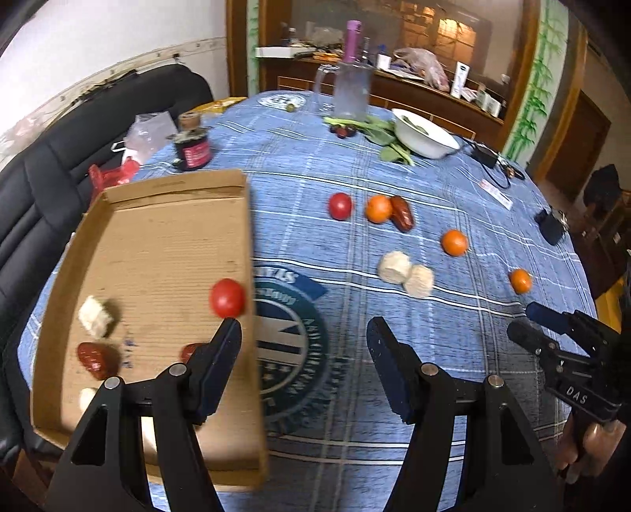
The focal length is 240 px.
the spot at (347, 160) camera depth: 346 millimetres
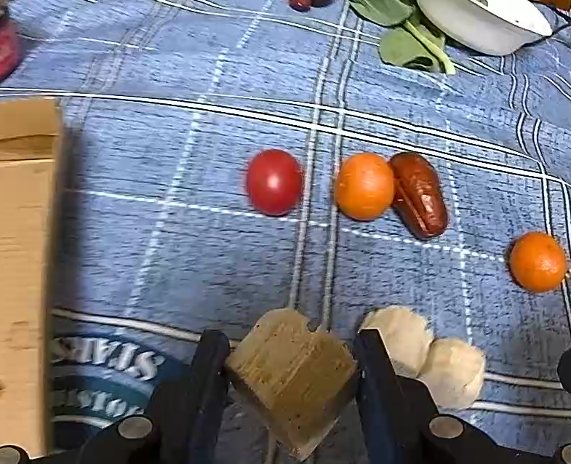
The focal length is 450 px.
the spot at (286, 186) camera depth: 213 millimetres
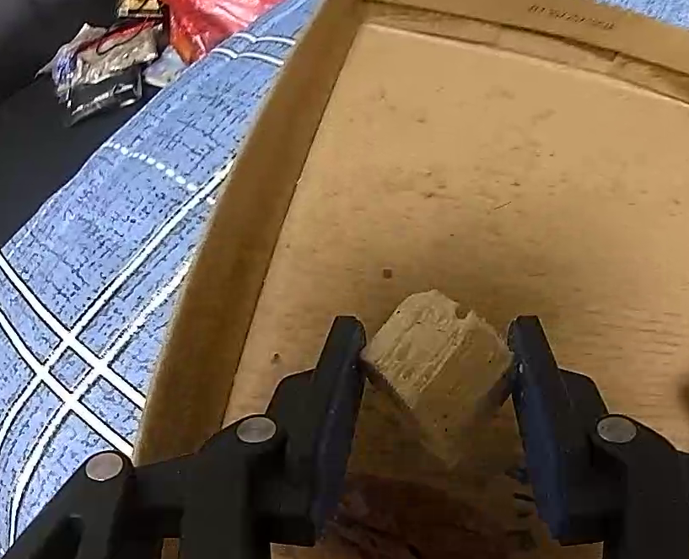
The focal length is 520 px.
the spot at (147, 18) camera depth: 717 millimetres
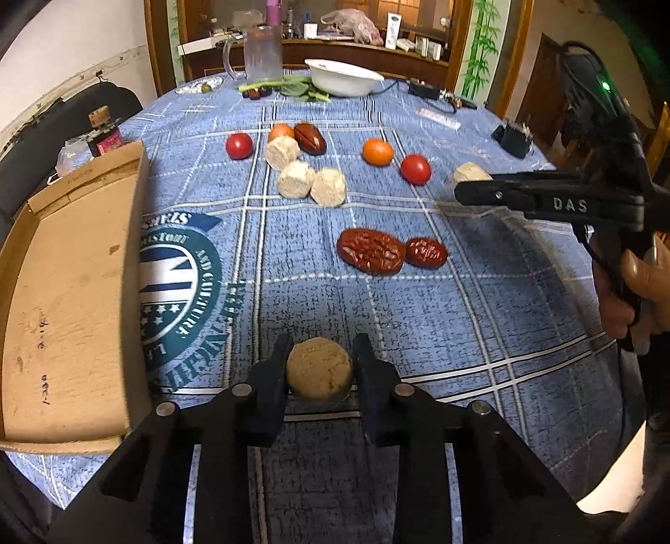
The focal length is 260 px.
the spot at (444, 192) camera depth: 232 millimetres
